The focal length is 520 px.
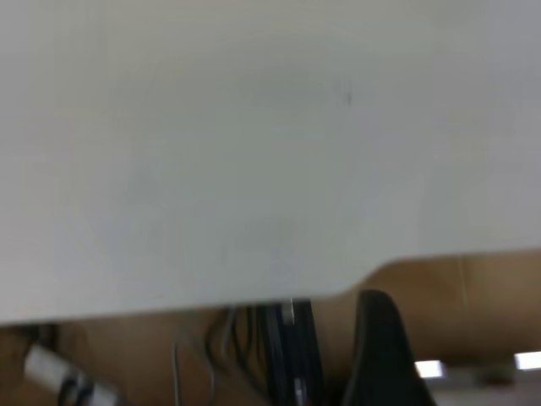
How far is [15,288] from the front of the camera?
1.395 ft

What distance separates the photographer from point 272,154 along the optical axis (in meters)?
0.435

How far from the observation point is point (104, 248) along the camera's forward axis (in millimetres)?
428

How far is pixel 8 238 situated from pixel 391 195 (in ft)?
1.044

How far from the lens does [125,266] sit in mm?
426

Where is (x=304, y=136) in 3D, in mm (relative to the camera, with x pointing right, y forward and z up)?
(24, 437, 61)

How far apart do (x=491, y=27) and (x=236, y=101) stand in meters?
0.227

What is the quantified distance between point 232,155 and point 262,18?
123mm

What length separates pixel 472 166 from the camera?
43.0 cm

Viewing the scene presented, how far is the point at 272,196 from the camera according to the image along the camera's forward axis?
0.431 meters

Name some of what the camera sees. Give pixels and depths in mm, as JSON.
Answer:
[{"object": "white table", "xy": [254, 152], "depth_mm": 436}]

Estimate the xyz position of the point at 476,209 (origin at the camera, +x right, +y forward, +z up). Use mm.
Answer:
(163, 426, 0)

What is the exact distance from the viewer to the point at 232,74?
1.461 feet

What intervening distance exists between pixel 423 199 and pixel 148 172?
230 mm

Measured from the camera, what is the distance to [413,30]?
1.466ft
